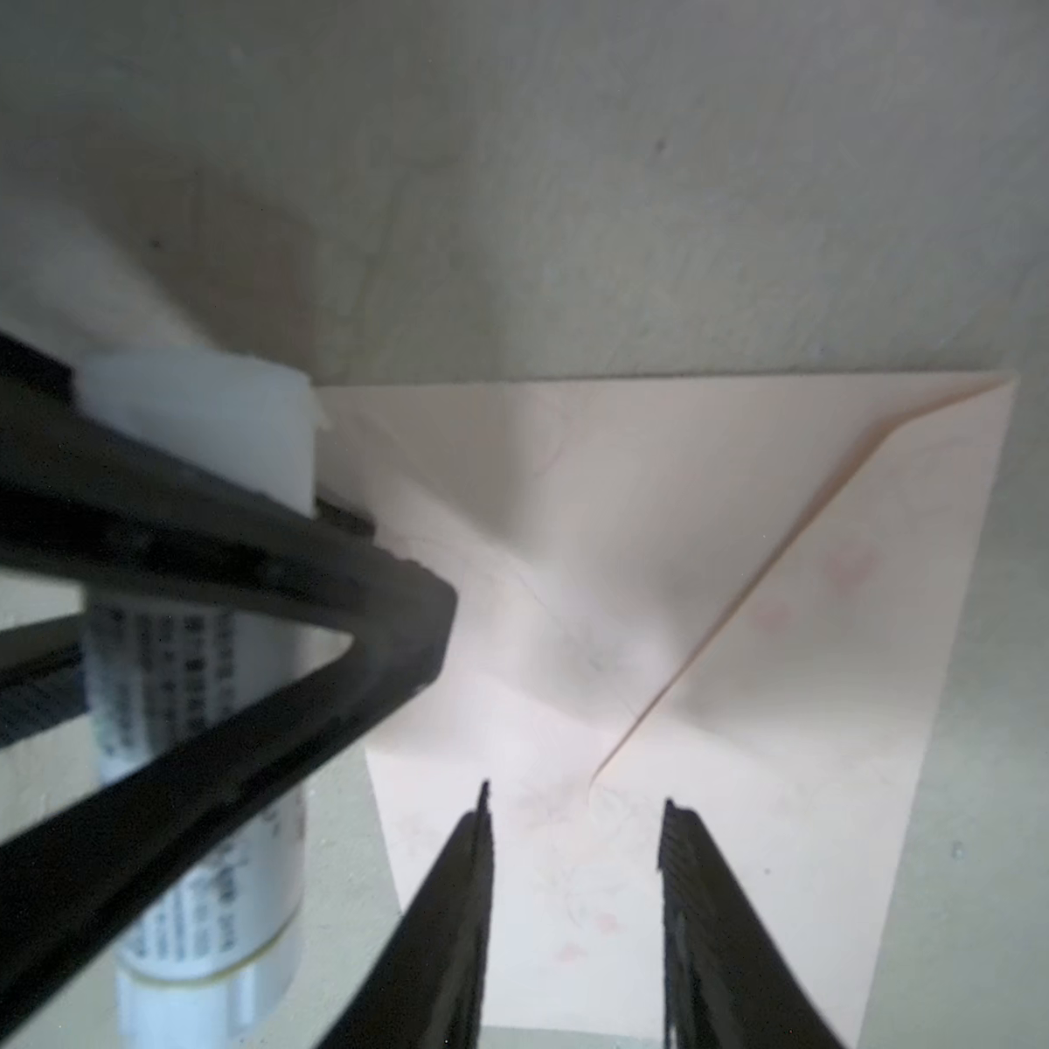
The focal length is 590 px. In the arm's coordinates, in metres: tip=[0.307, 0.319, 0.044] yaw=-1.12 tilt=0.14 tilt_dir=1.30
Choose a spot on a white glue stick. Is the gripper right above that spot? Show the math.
White glue stick: pixel (194, 691)
Where the gripper would land: (586, 740)
Gap right in the image: about -0.042 m
Gap up in the image: about 0.039 m
Image right, in the arm's axes = (cos(yaw), sin(yaw)) = (cos(-1.12), sin(-1.12)) = (0.436, -0.900)
Image up, in the arm's axes = (-sin(yaw), cos(yaw)) = (0.900, 0.436)
Move = gap right * image right + gap up * image up = -0.042 * (0.436, -0.900) + 0.039 * (0.900, 0.436) = (0.017, 0.055) m
New position = tip + move = (0.307, 0.319) + (0.017, 0.055) = (0.324, 0.374) m
Length of the move = sqrt(0.017^2 + 0.055^2) = 0.058 m
Lined up (within 0.02 m)? 0.058 >= 0.02, so no
